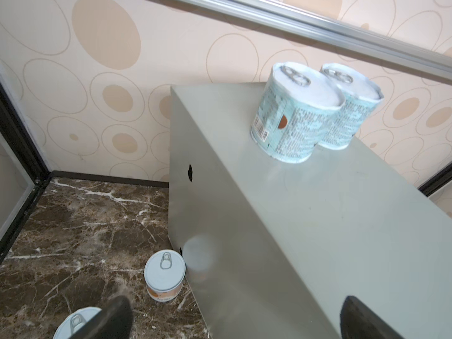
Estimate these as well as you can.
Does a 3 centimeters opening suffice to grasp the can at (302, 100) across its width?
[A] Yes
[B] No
[B]
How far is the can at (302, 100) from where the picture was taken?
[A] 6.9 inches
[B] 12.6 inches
[A]
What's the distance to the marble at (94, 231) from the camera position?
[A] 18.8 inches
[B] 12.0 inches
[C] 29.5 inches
[A]
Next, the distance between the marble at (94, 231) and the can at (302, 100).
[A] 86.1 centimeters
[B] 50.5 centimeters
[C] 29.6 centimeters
[B]
